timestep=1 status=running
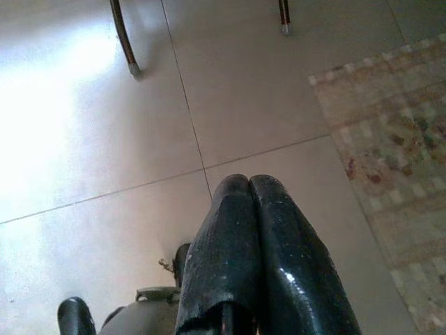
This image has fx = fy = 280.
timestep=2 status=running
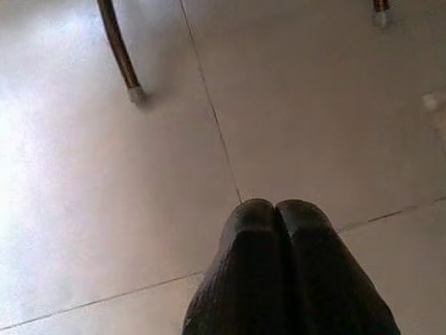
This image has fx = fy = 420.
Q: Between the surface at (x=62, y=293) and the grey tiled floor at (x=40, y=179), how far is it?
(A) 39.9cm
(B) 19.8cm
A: B
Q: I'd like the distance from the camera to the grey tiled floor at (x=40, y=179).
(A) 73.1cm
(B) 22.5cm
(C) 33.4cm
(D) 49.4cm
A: A
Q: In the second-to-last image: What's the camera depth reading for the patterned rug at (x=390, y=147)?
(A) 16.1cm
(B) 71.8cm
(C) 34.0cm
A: B
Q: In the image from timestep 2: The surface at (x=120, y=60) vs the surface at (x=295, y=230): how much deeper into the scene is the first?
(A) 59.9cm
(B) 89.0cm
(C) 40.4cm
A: A
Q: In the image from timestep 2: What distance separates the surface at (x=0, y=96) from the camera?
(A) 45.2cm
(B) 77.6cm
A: B
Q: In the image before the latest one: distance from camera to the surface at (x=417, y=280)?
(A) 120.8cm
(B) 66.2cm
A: B
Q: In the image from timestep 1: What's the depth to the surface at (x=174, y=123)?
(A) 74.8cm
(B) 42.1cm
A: A
